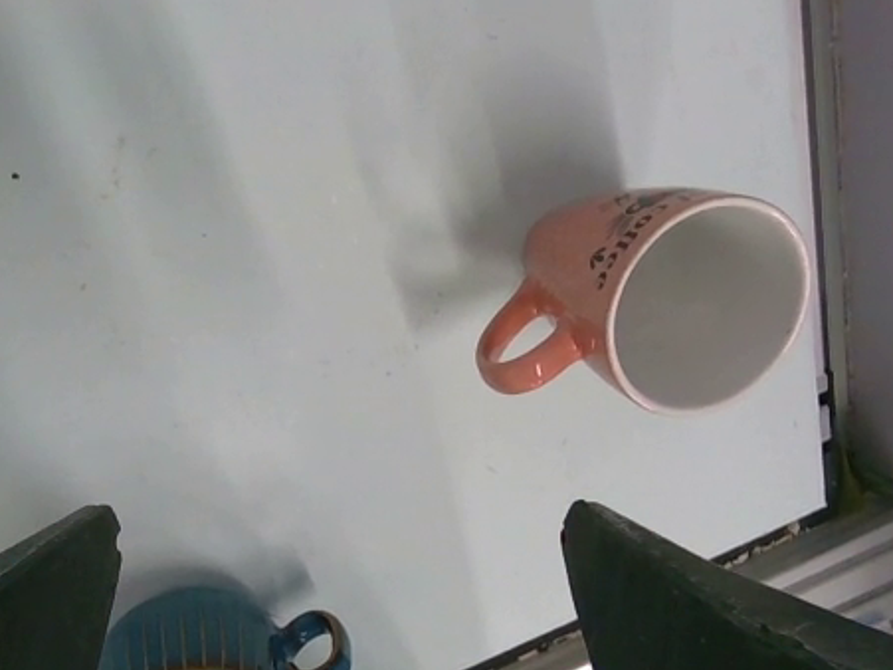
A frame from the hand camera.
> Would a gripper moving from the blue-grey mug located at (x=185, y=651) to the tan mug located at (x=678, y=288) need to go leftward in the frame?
no
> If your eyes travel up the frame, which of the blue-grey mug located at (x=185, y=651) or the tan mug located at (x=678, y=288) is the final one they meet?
the tan mug
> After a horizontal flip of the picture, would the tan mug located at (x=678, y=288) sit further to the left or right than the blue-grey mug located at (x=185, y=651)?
left
